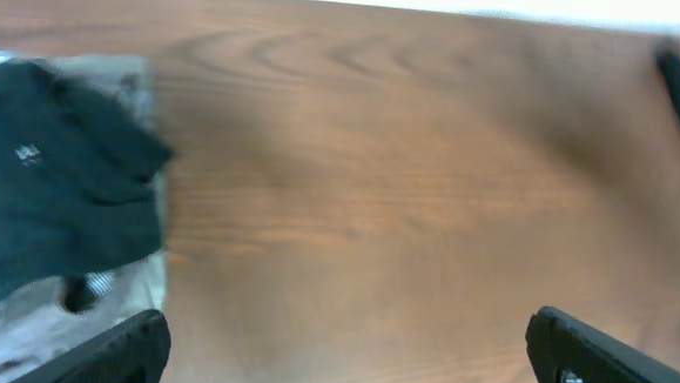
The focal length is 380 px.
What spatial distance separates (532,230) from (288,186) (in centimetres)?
32.7

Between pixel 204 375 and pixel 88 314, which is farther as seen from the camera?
pixel 204 375

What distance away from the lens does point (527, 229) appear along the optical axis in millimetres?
499

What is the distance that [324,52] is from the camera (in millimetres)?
518

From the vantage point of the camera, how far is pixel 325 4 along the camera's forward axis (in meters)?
0.549

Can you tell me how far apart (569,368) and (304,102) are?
44.1 cm

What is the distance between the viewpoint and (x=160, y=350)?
9.3 cm

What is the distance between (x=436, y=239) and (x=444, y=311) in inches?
3.35

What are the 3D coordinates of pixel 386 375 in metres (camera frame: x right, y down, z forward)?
(0.049, 0.191, 0.392)

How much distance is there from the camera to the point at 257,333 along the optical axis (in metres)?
0.377

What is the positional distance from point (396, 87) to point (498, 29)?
0.243 m

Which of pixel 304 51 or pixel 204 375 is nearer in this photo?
pixel 204 375

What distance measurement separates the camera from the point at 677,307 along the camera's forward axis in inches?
20.35

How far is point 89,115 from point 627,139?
74.0 cm

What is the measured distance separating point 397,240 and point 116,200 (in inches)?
11.34

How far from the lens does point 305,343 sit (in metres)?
0.384

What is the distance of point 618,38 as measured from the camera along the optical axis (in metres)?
0.703

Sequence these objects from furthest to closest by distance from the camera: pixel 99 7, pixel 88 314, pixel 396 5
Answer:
pixel 396 5 > pixel 99 7 > pixel 88 314

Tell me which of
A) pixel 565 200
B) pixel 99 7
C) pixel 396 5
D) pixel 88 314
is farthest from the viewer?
pixel 396 5

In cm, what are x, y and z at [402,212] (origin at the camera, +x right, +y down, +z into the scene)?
(7.6, 2.5, 46.3)

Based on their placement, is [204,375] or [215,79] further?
[215,79]

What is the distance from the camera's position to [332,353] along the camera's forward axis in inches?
15.25

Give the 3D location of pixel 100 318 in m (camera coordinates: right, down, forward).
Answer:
(-0.186, 0.099, 0.298)
